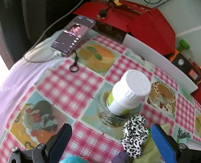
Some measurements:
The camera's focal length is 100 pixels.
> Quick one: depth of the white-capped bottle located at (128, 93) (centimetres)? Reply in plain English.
The range from the camera to the white-capped bottle located at (128, 93) is 14.8 centimetres.
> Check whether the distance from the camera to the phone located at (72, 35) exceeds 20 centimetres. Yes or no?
Yes
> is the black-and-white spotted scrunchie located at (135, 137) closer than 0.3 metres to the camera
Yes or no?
Yes
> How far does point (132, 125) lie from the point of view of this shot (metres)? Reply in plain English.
Point (132, 125) sits 0.171 metres from the camera.
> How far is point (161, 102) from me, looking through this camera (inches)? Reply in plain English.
Looking through the camera, point (161, 102) is about 10.4 inches away.
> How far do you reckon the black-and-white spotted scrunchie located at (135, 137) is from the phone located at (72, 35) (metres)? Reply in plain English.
The black-and-white spotted scrunchie located at (135, 137) and the phone located at (72, 35) are 0.325 metres apart.
